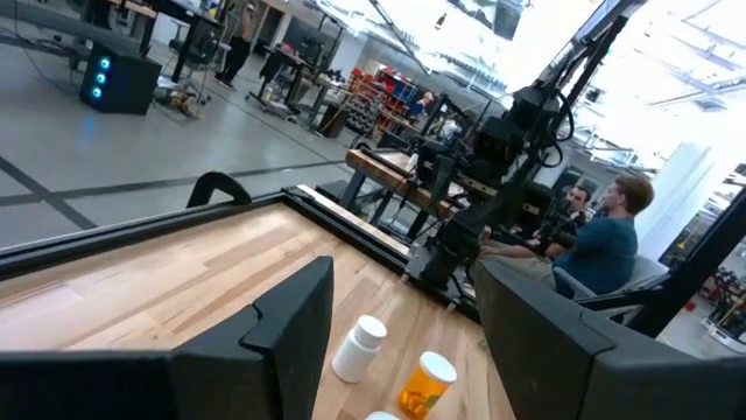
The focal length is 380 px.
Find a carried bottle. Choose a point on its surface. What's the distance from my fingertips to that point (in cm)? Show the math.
Where the fingertips would meet: pixel (410, 279), depth ≈ 11.0 cm
Carried bottle: pixel (356, 354), depth ≈ 42.8 cm
Forward = object depth - fingertip depth = 42.8 - 11.0 = 31.8 cm
Right of the fingertips ≈ -3.2 cm
Down from the fingertips ≈ 14.1 cm
Straight-line distance = sqrt(forward^2 + right^2 + down^2) = sqrt(31.8^2 + (-3.2)^2 + 14.1^2) = 34.9 cm
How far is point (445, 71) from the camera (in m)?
5.093
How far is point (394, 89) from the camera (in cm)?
506.8
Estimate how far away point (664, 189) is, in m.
3.712
